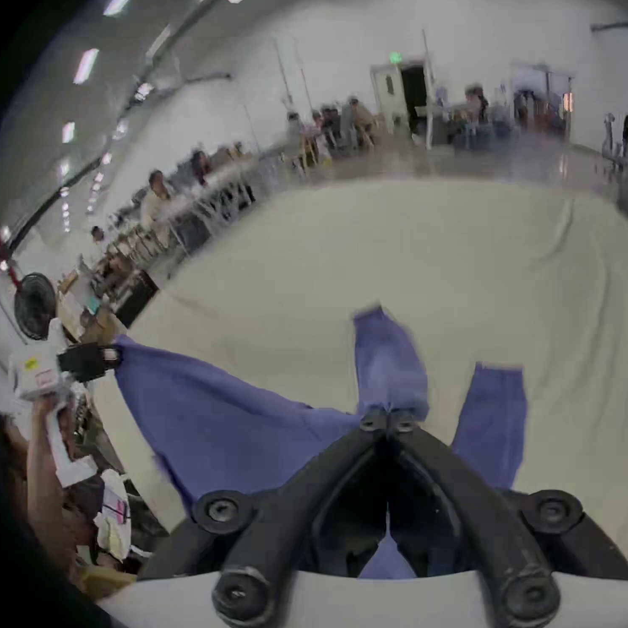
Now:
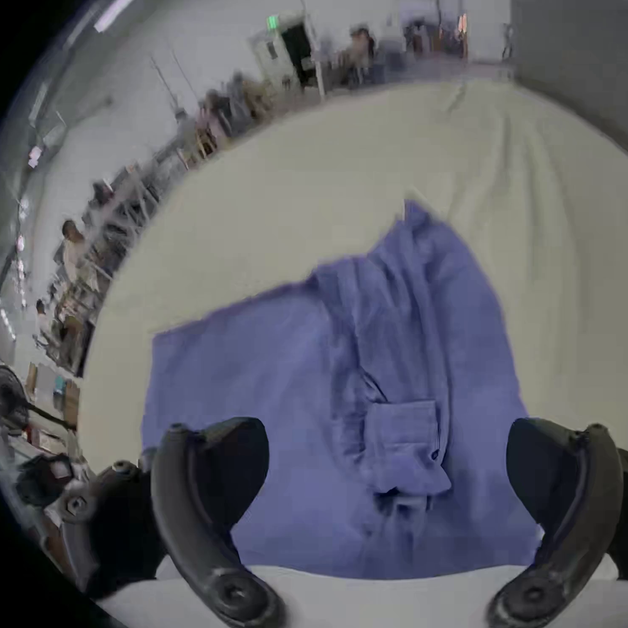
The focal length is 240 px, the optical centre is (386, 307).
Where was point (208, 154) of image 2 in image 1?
[309, 167]
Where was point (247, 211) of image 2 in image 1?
[342, 291]
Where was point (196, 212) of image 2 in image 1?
[286, 249]
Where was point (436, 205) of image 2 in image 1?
[523, 386]
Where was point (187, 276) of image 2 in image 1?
[264, 330]
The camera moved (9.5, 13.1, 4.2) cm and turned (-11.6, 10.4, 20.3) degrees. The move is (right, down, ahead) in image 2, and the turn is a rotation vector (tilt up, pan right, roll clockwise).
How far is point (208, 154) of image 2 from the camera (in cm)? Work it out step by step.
Same point in image 1: (309, 167)
Lens distortion: too large to triangulate
Depth by eye: about 309.8 cm
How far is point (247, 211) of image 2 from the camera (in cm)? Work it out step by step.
Same point in image 1: (342, 291)
Lens distortion: too large to triangulate
Depth by eye: about 45.4 cm
